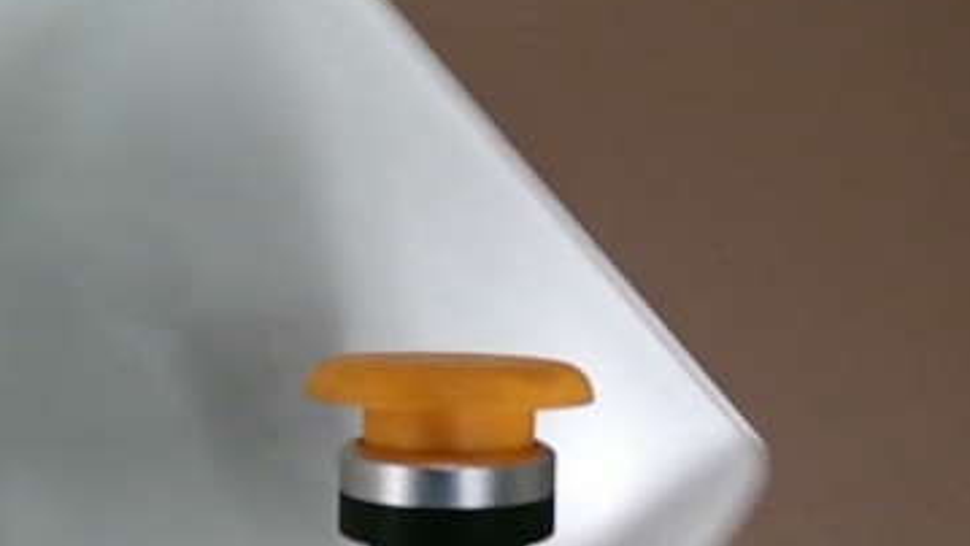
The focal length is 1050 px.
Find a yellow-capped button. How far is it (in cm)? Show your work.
Pixel: (436, 404)
Endpoints: (448, 355), (448, 455)
Size in pixels = 455 − 355 = 100 px
Actual size ≈ 1.4 cm
Distance = focal length × actual size / size in pixels = 1050 × 1.4 / 100 = 14.7 cm
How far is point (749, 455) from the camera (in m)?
0.317
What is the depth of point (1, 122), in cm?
30.1
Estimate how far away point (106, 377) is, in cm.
30.2
